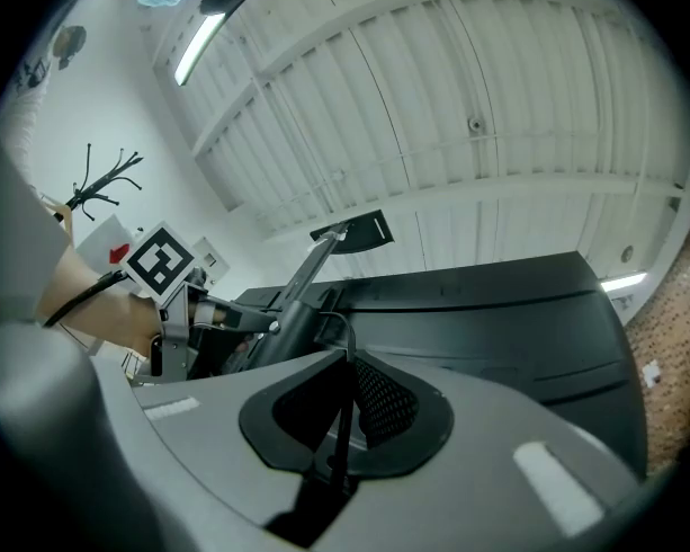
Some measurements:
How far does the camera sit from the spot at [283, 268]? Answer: Maybe 97.5 in.
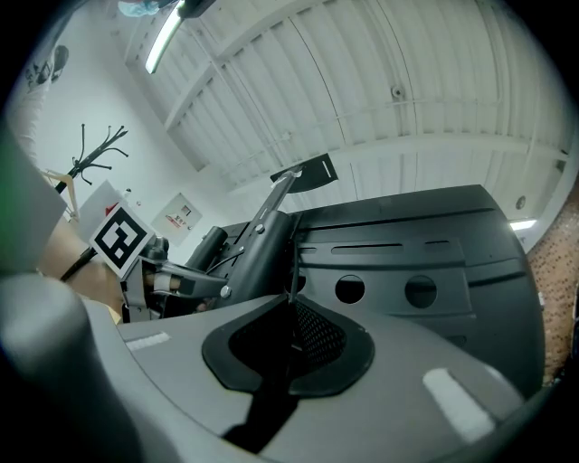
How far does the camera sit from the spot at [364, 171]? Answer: Maybe 53.7 in.
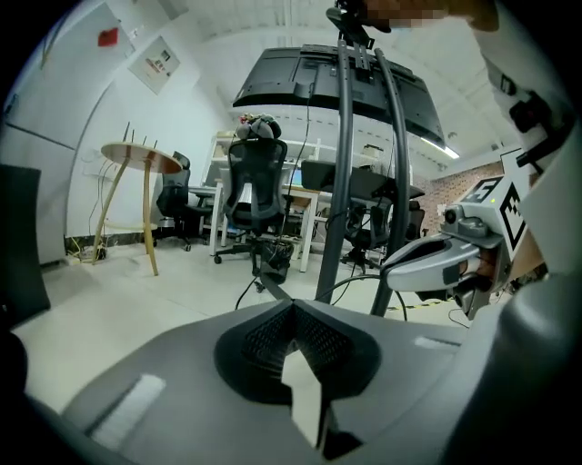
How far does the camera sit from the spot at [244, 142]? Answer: Maybe 36.5 in.
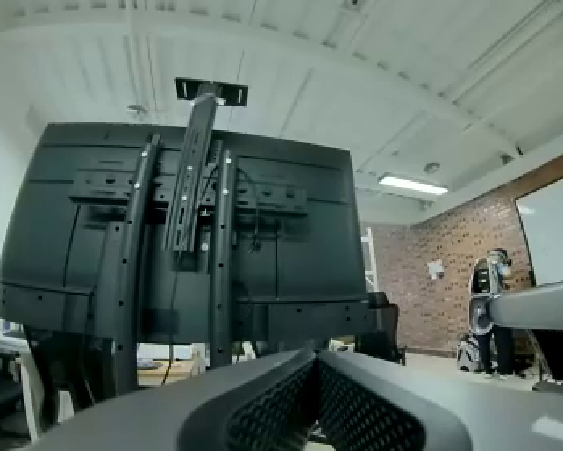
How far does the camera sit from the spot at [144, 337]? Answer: Maybe 20.7 in.
